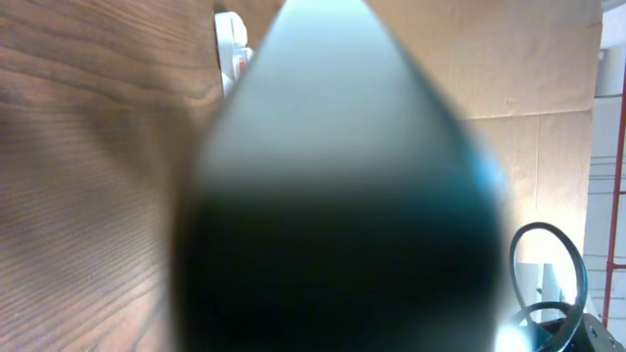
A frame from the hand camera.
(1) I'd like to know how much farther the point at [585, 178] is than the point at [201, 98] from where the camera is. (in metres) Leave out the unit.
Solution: 0.387
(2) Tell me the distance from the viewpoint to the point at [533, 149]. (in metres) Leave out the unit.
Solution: 0.839
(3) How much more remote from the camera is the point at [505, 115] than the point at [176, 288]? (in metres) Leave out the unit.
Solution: 0.489
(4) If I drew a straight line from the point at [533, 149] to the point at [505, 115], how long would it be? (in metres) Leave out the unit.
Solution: 0.116
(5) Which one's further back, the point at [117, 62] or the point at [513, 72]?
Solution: point at [513, 72]
